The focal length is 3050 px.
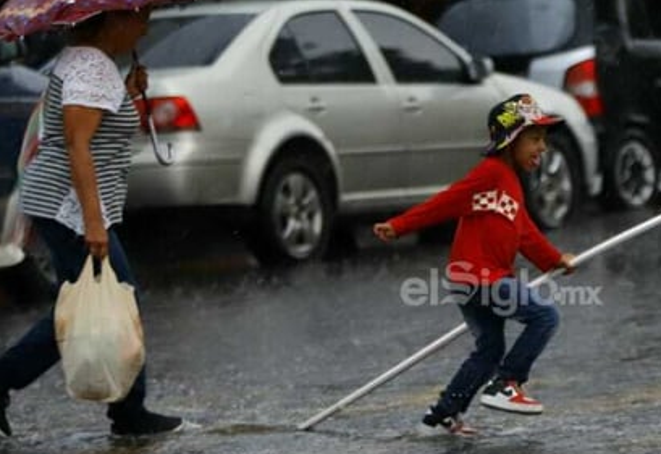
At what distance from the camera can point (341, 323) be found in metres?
13.9

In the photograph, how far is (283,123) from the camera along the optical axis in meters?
17.5

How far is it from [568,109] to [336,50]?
82.9 inches

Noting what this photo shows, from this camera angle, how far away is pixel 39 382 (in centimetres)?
1230

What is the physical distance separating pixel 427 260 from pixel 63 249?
747 centimetres

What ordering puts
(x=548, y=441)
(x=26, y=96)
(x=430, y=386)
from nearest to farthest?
(x=548, y=441) → (x=430, y=386) → (x=26, y=96)

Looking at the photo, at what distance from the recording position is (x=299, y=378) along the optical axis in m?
11.9

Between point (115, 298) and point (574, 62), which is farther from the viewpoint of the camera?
point (574, 62)

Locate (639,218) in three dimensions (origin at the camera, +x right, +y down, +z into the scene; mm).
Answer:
(2063, -54, 20353)

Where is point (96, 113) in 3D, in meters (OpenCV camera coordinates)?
(-0.77, -0.37, 10.05)

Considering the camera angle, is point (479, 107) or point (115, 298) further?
point (479, 107)

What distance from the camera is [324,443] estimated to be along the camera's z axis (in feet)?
32.5

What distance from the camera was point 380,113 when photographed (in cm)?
1846

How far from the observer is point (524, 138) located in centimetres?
1002

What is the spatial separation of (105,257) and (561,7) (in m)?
11.3

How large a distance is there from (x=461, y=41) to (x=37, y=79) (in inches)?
226

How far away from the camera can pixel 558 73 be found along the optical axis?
2060 cm

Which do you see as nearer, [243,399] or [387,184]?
[243,399]

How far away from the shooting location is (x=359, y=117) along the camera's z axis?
59.9 ft

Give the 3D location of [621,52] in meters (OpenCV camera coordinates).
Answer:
(1.98, -1.19, 20.67)

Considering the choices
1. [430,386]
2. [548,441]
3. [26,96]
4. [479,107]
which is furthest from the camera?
[479,107]

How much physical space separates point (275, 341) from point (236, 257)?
5539 mm

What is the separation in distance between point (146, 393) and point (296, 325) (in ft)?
9.51
